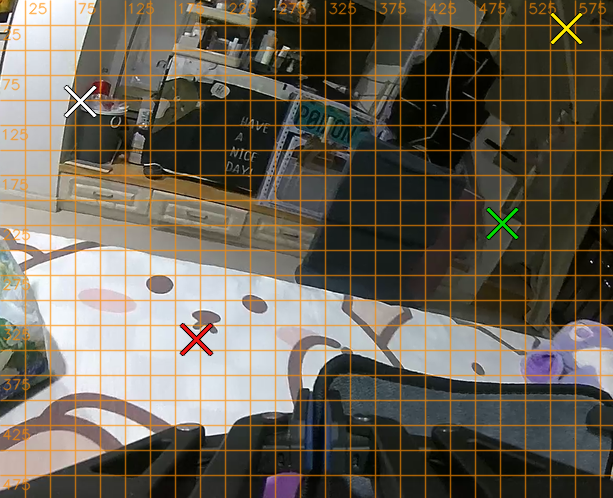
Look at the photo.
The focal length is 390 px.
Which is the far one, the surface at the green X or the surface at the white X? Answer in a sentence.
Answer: Of the pair the surface at the green X and the surface at the white X, the one farther out is the surface at the green X.
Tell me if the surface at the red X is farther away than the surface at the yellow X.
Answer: Nope
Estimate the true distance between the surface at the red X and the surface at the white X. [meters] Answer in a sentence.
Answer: Between the surface at the red X and the surface at the white X, the distance is 1.8 m.
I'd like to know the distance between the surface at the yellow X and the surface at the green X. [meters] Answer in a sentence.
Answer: The Euclidean distance from the surface at the yellow X to the surface at the green X measures 1.3 m.
